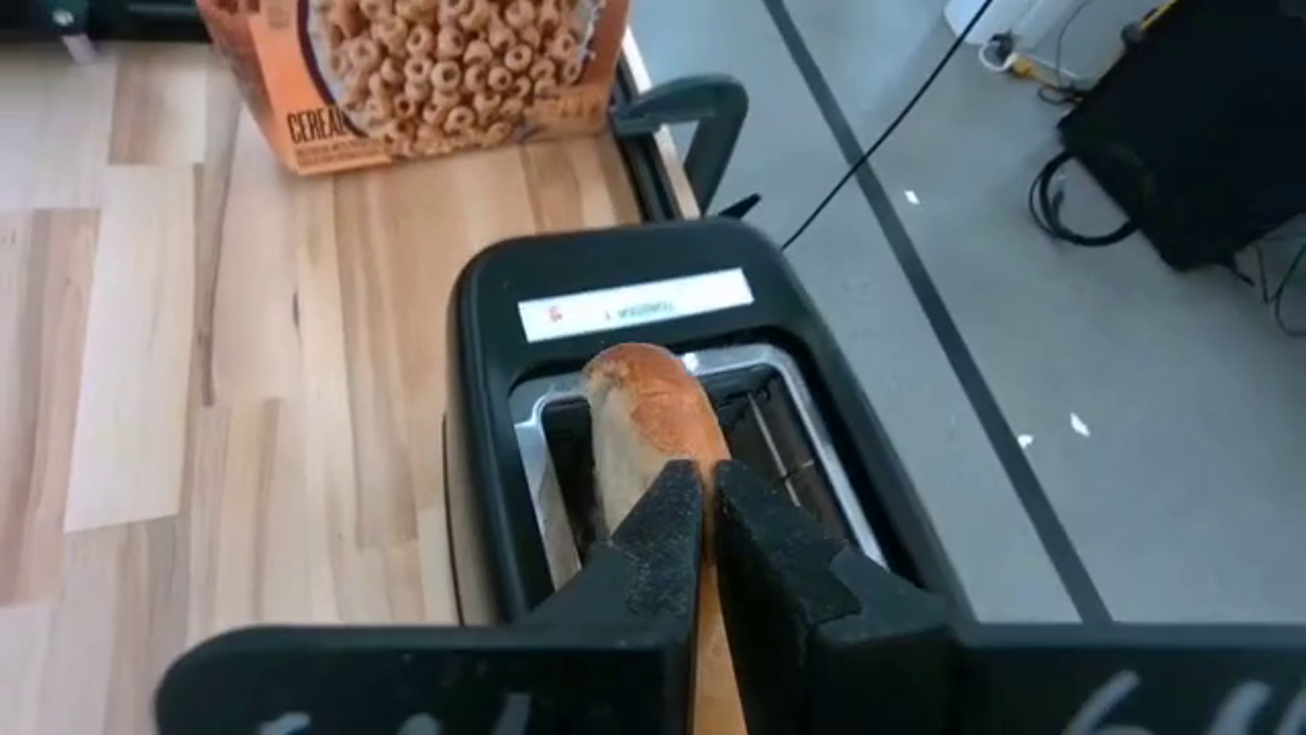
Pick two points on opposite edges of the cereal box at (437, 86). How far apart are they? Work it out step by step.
Actual size ≈ 20.6 cm
Opposite edges: (241, 86), (609, 86)
Size in the image = 609 - 241 = 368 px
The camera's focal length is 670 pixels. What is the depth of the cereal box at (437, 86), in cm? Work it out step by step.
Distance from the camera = focal length * actual size / size in the image = 670 * 20.6 / 368 = 37.5 cm
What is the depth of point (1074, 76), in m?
2.232
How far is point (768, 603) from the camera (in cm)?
7.4
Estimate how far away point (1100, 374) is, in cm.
162.9
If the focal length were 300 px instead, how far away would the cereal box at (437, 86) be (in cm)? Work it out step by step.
Distance from the camera = focal length * actual size / size in the image = 300 * 20.6 / 368 = 16.8 cm
